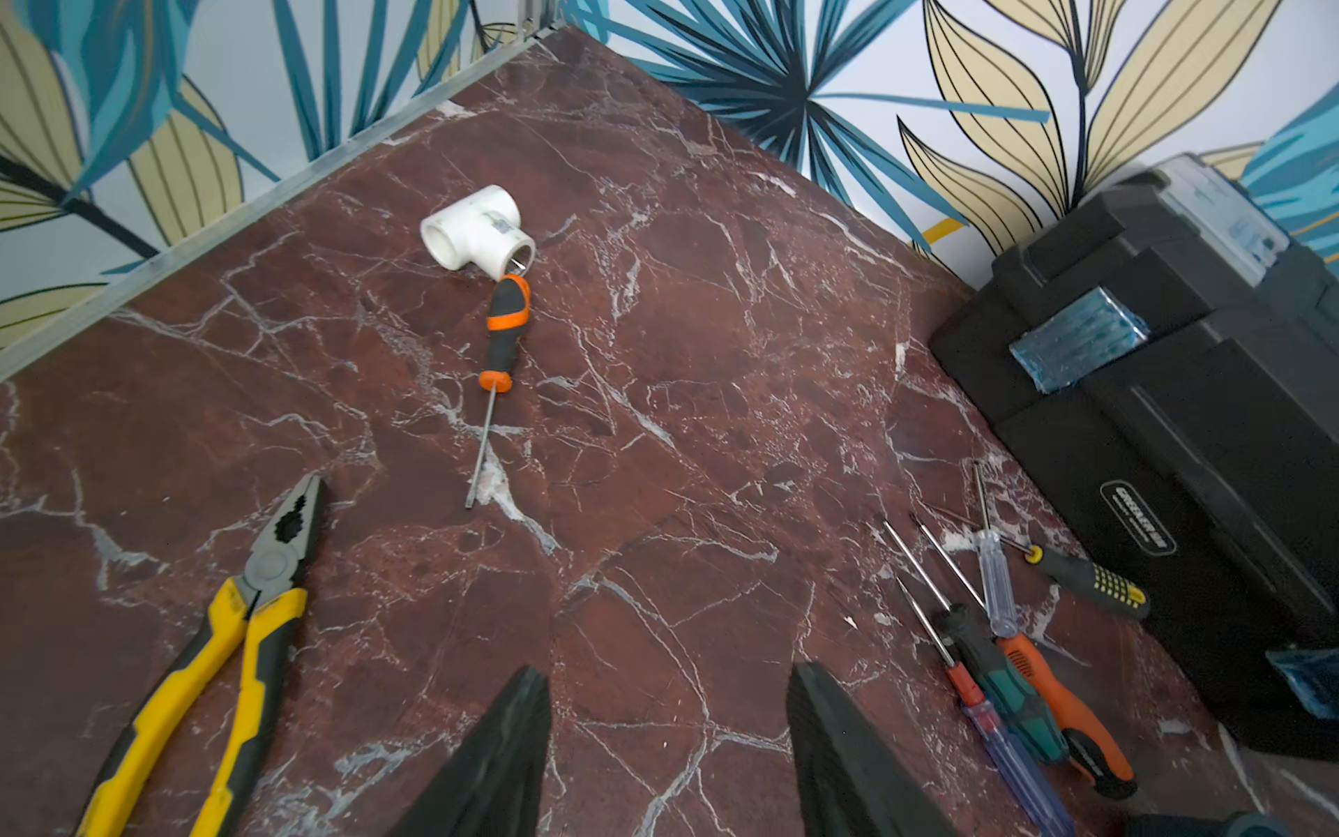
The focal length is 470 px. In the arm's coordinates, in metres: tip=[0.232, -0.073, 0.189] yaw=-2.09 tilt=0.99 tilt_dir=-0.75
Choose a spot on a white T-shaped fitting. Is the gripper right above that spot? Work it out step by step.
White T-shaped fitting: at (467, 234)
Spot straight below the gripper: (552, 678)
Error right in the image ≈ -0.087 m
Error up in the image ≈ 0.250 m
Image right, in the arm's axes = (cos(yaw), sin(yaw)) = (cos(-2.09), sin(-2.09)) = (-0.496, -0.868)
Image up, in the arm's axes = (-sin(yaw), cos(yaw)) = (0.868, -0.496)
Move = error right × image right + error up × image up = -0.087 × (-0.496, -0.868) + 0.250 × (0.868, -0.496) = (0.260, -0.048) m
Goal = tip + move = (0.232, -0.073) + (0.260, -0.048) = (0.492, -0.121) m
Length of the move = √(0.260² + (-0.048)²) = 0.264 m
Lined up (within 0.02 m)? 0.264 ≥ 0.02, so no
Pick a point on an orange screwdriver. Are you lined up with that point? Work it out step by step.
Orange screwdriver: at (1099, 759)
Spot straight below the gripper: (552, 678)
Error right in the image ≈ 0.346 m
Error up in the image ≈ -0.045 m
Image right, in the arm's axes = (cos(yaw), sin(yaw)) = (cos(-2.09), sin(-2.09)) = (-0.496, -0.868)
Image up, in the arm's axes = (-sin(yaw), cos(yaw)) = (0.868, -0.496)
Move = error right × image right + error up × image up = 0.346 × (-0.496, -0.868) + (-0.045) × (0.868, -0.496) = (-0.211, -0.278) m
Goal = tip + move = (0.232, -0.073) + (-0.211, -0.278) = (0.021, -0.351) m
Length of the move = √((-0.211)² + (-0.278)²) = 0.349 m
Lined up (within 0.02 m)? 0.349 ≥ 0.02, so no
